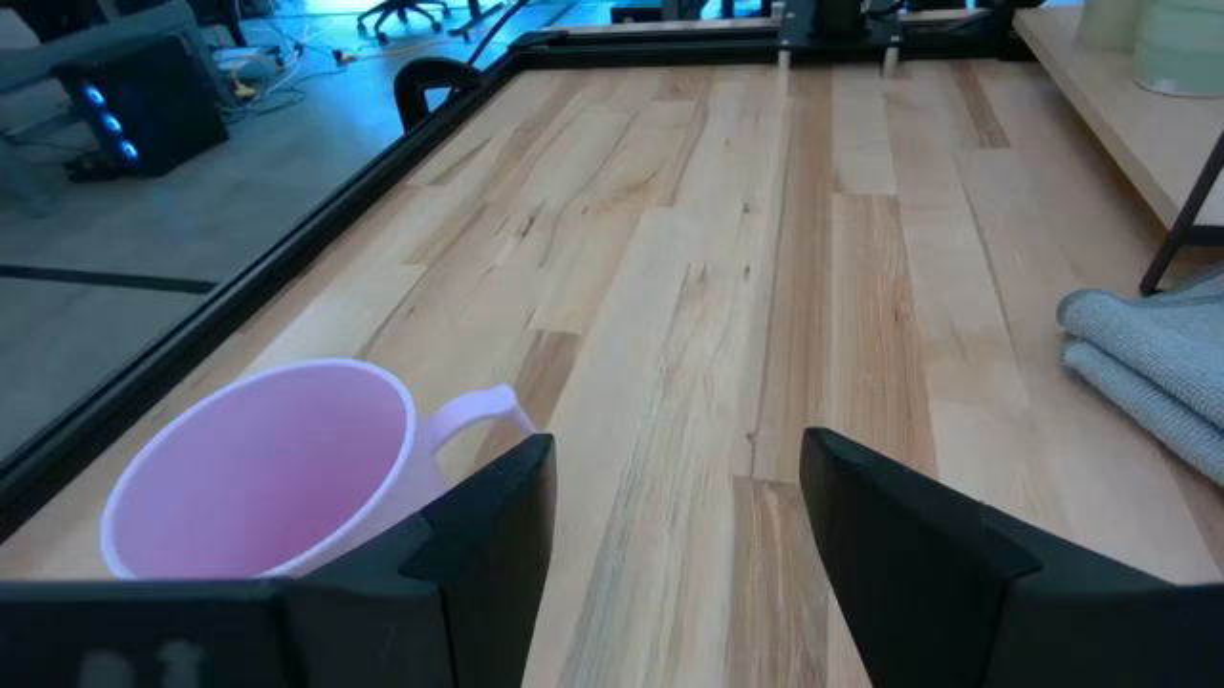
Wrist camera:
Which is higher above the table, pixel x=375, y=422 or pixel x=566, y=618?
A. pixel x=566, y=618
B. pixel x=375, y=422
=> B
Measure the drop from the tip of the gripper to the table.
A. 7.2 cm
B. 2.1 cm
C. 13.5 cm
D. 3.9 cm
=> C
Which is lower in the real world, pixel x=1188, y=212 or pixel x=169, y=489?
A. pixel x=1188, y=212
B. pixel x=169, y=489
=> A
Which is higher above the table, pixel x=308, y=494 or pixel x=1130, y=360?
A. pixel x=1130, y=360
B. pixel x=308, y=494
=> B
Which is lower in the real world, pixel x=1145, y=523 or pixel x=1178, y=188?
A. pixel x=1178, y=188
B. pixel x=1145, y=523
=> B
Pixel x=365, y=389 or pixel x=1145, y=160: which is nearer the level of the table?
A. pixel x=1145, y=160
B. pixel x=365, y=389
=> A
